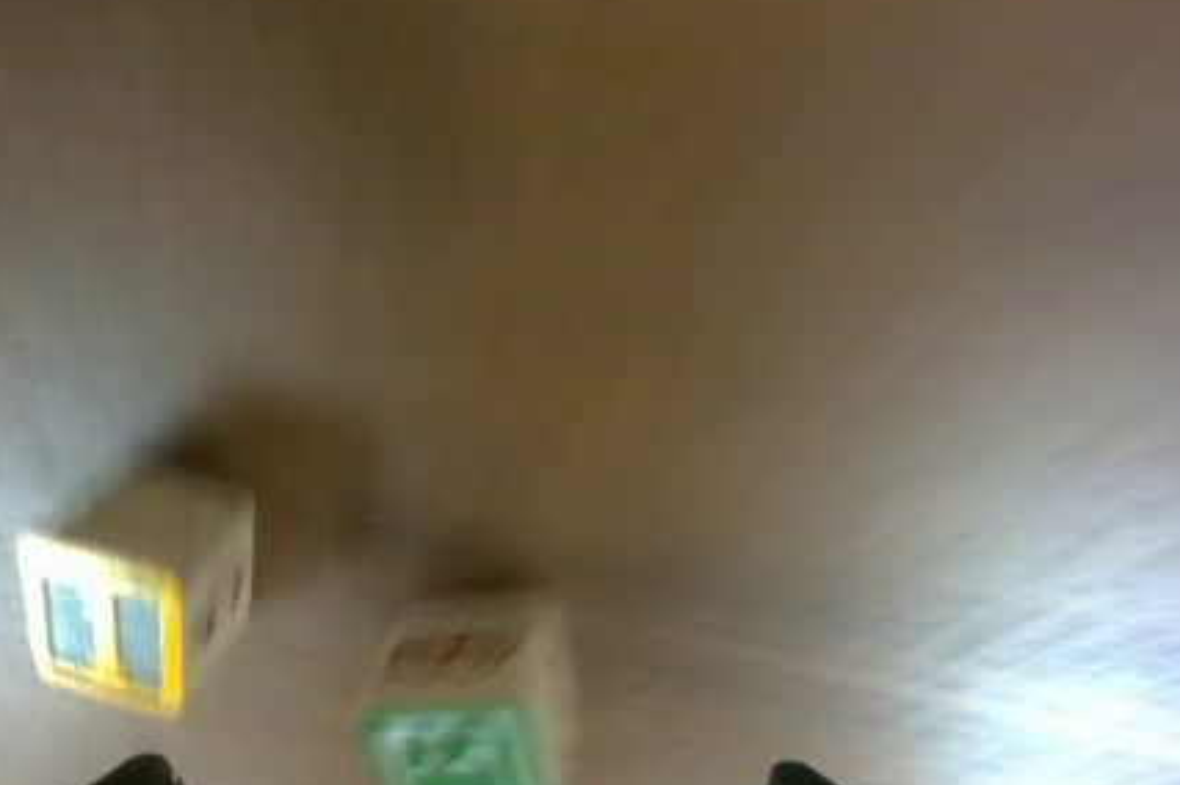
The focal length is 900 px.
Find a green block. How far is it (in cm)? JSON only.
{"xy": [457, 753], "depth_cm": 15.1}
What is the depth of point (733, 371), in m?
0.142
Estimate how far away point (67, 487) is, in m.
0.181
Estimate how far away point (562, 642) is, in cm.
17.4
